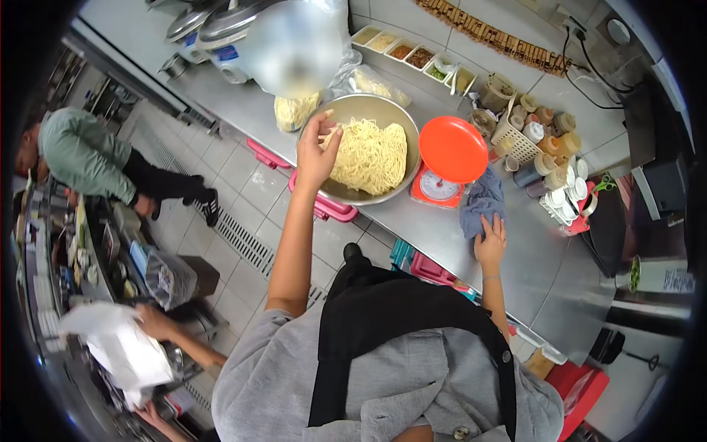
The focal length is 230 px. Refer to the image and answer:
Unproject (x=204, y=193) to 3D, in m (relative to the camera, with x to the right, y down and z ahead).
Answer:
(-1.163, -0.213, 1.426)

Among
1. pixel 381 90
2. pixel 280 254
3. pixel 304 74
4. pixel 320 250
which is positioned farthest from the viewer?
pixel 320 250

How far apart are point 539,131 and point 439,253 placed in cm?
46.0

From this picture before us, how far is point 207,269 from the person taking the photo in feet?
4.578

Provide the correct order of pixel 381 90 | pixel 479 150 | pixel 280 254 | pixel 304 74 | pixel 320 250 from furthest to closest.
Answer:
pixel 320 250 → pixel 304 74 → pixel 381 90 → pixel 479 150 → pixel 280 254

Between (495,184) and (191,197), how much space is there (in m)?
1.953

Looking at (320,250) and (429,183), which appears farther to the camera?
(320,250)

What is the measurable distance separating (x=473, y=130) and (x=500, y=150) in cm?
16.9

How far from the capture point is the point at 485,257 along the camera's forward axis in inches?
19.28

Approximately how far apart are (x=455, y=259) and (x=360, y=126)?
1.495 ft

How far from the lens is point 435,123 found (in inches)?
17.28

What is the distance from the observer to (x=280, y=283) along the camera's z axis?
35.3 centimetres

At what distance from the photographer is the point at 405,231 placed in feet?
2.029

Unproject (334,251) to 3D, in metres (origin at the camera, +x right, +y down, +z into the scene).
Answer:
(-0.144, 0.183, 1.385)

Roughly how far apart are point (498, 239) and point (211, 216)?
1.733 meters

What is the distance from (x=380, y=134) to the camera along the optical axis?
58.3 cm

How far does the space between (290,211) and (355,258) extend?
0.986m

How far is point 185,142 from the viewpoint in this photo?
159.5 cm

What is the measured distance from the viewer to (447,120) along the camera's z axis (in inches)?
16.93

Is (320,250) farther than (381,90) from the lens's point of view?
Yes

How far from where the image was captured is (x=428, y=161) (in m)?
0.457

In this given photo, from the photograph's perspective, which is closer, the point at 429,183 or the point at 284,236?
the point at 284,236

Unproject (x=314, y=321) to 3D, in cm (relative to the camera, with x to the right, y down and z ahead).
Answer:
(-5.0, 11.3, 23.7)
